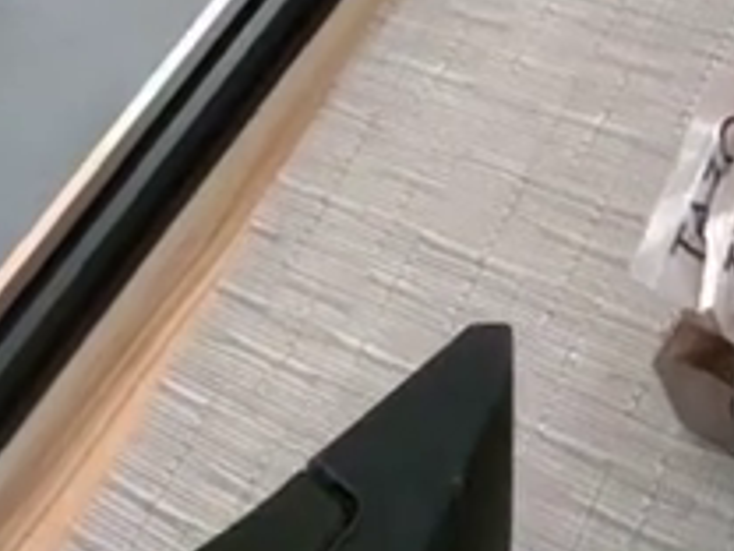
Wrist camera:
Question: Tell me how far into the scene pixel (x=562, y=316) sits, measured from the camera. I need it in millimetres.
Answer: Its depth is about 301 mm.

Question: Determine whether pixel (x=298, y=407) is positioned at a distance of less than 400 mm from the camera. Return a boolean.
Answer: true

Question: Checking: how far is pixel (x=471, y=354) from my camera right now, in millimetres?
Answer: 99 mm, roughly.

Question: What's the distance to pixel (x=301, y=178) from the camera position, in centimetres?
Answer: The depth is 35.2 cm.

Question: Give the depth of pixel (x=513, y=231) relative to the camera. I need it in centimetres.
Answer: Depth: 31.7 cm.

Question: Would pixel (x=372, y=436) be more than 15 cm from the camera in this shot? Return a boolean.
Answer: false

